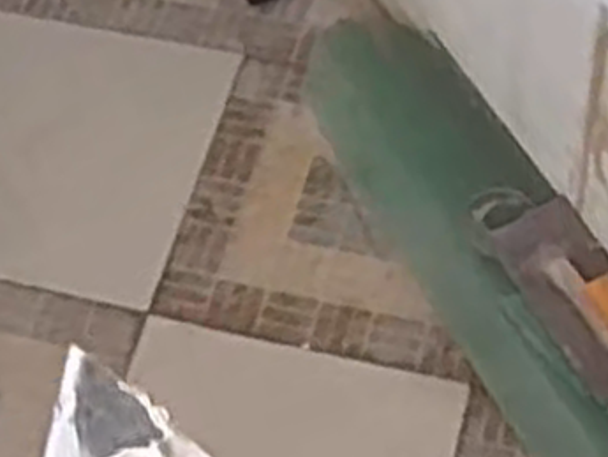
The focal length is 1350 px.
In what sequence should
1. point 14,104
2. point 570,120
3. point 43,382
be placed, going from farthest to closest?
point 14,104 > point 43,382 > point 570,120

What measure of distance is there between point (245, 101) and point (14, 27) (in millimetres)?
348

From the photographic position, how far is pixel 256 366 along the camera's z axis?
1609 mm

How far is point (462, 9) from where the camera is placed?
159.3cm

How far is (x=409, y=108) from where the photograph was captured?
66.87 inches

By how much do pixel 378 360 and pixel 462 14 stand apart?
1.385 ft

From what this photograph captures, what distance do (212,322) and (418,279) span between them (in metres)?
0.26

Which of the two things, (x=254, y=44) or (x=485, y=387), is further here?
(x=254, y=44)

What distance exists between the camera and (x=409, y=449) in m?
1.54

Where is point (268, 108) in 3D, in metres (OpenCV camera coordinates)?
(-0.046, -0.156, 1.765)

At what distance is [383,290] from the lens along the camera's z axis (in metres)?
1.64

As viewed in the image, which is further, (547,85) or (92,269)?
(92,269)

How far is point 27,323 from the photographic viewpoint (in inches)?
65.24

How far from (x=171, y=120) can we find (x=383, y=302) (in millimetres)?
378

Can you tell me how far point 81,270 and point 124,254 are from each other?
5.5 cm

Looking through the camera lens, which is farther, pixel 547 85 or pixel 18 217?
pixel 18 217

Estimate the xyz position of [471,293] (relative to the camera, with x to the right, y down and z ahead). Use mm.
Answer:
(192, 75, 1551)

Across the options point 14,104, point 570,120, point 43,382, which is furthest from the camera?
point 14,104

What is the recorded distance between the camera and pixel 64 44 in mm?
1823

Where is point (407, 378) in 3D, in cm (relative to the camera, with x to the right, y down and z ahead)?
(12.1, 17.3, 157.7)

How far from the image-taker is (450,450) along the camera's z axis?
1.53 metres

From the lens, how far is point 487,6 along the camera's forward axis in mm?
1532

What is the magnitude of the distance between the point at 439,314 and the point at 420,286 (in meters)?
0.04
